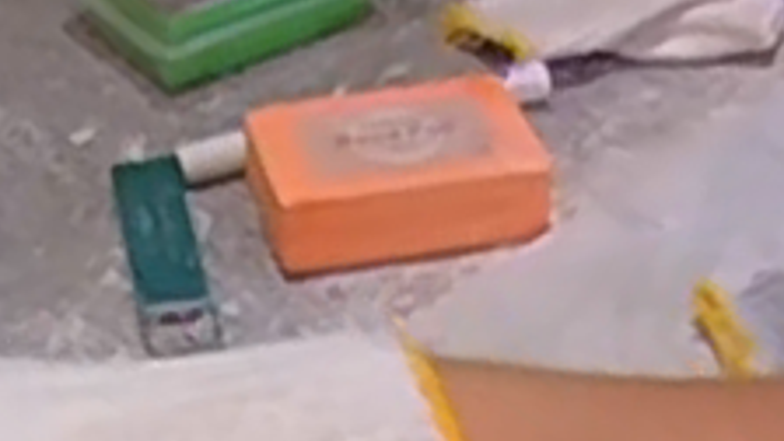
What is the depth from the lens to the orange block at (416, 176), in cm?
67.3
